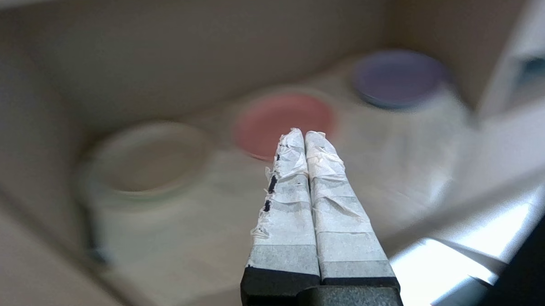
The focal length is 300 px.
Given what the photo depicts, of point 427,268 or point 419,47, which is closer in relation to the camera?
point 427,268

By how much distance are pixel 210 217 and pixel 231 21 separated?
1.333 ft

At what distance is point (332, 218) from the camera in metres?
0.089

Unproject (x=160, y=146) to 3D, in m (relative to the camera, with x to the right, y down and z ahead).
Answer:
(-0.218, -0.013, 0.581)

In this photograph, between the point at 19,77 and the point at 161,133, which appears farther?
the point at 161,133

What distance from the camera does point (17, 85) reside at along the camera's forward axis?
1.372ft

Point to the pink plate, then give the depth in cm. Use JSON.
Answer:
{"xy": [283, 124], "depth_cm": 60.3}

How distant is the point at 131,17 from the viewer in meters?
0.548

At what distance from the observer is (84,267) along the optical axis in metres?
0.418

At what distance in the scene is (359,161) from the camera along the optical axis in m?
0.542

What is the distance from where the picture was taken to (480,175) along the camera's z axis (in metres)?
0.717

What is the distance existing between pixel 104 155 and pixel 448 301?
70.1 cm

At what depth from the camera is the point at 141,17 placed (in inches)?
21.83

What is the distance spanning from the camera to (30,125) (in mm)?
416

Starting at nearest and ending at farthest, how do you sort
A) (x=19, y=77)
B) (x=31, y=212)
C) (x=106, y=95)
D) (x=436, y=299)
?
(x=31, y=212), (x=19, y=77), (x=436, y=299), (x=106, y=95)

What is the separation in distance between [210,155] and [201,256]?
0.177 meters

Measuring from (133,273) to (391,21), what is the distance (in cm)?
79.1

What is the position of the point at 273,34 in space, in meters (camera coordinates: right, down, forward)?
(0.003, -0.268, 0.670)
